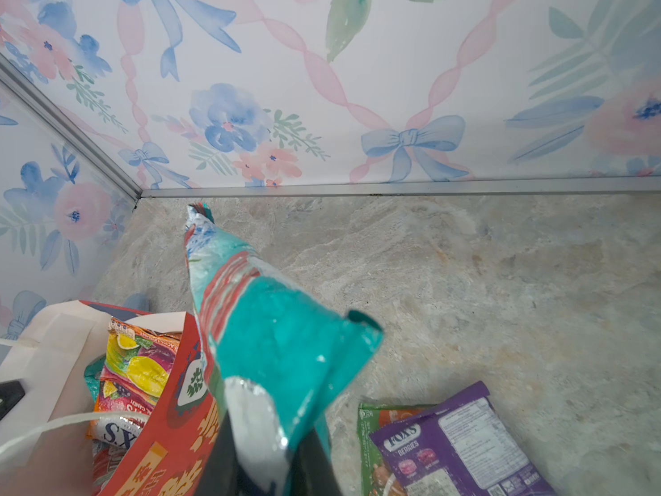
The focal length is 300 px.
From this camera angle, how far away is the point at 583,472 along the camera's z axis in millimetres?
352

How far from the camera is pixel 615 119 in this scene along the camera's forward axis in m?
0.443

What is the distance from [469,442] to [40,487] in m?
0.429

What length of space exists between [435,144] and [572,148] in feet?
0.546

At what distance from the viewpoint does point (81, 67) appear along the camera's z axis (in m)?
0.456

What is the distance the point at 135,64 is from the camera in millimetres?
443

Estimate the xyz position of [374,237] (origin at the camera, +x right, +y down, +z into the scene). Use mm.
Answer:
(65, -15, 518)

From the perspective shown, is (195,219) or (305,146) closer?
(195,219)

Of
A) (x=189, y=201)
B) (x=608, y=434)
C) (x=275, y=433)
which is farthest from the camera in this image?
(x=189, y=201)

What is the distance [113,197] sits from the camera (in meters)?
0.699

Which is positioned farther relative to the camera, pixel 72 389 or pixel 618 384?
pixel 618 384

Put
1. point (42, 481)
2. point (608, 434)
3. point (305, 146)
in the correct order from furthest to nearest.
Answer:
point (305, 146), point (608, 434), point (42, 481)

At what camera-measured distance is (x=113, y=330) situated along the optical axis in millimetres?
269

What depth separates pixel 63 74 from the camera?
1.547 ft

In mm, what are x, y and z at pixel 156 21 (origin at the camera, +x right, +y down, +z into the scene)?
(-245, -301, 386)

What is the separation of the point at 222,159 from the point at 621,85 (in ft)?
1.877

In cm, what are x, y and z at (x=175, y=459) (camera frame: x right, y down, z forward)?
(-13.1, 16.9, 23.3)

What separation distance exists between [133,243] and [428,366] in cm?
64.4

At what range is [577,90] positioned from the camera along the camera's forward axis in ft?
1.374

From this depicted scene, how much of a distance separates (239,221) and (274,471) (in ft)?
1.868

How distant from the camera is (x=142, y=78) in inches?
18.14

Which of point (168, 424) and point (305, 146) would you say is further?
point (305, 146)

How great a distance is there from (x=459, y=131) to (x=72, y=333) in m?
0.543
